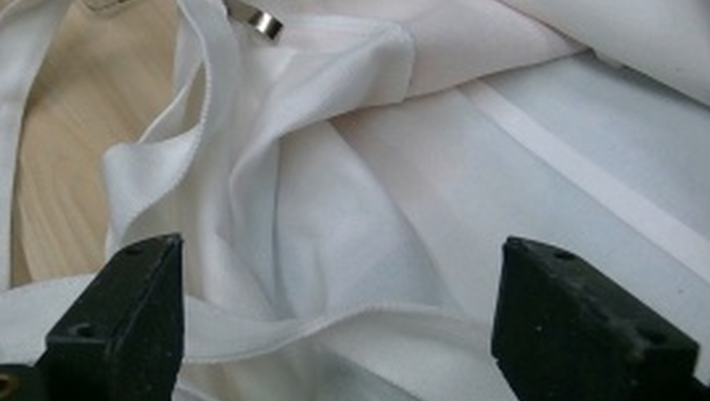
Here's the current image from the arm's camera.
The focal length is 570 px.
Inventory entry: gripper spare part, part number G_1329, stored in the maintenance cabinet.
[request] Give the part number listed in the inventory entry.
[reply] The part number is G_1329.
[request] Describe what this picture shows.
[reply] A pair of gripper jaws is positioned over crumpled white fabric with stitched edges and straps, lying on a light wood-grain surface.
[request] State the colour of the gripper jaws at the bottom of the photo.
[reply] The gripper jaws are black.
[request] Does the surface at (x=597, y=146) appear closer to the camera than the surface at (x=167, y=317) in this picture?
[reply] no
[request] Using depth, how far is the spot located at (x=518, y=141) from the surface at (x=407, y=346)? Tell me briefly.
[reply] I'd say 0.117 metres.
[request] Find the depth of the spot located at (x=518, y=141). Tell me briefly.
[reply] I'd say 0.230 metres.
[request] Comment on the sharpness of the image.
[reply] The image is somewhat soft and low in resolution, though the fabric folds can still be made out.
